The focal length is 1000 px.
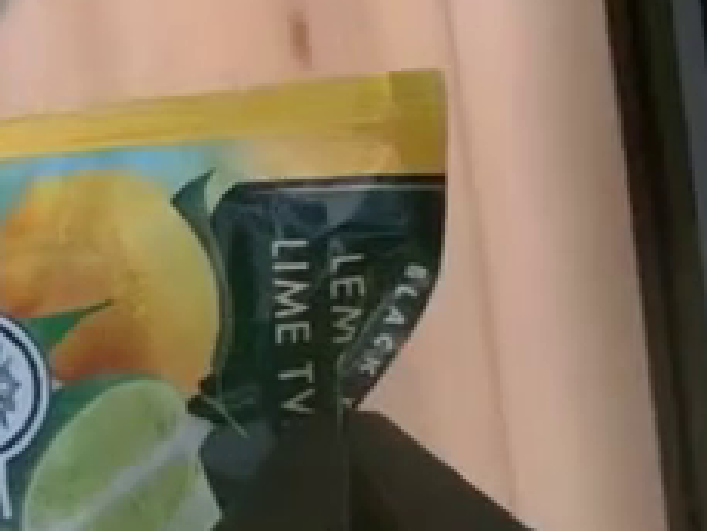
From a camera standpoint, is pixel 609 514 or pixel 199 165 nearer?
pixel 199 165

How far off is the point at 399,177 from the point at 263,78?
0.079 metres

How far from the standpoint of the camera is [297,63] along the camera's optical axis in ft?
0.608

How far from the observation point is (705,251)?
0.655ft

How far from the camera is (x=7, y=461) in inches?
4.51

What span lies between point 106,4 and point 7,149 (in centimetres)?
6.9

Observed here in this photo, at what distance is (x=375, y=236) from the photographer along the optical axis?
110mm

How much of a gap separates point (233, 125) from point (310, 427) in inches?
1.38

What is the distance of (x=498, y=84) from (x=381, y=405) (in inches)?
2.63

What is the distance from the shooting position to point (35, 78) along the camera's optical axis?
0.562 ft

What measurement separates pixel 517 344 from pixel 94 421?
0.109 meters

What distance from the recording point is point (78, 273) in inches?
4.44

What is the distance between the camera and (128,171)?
11.2 cm

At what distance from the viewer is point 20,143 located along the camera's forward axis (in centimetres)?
11.4

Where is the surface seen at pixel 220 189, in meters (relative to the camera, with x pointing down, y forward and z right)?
(-0.008, 0.111, -0.015)

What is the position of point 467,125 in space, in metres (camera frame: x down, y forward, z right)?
(-0.027, 0.199, 0.021)

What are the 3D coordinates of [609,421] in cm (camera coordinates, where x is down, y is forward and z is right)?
(3.2, 21.1, 5.2)

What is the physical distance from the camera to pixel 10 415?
114 millimetres

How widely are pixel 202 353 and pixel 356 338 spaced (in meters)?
0.017

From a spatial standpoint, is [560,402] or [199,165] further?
[560,402]
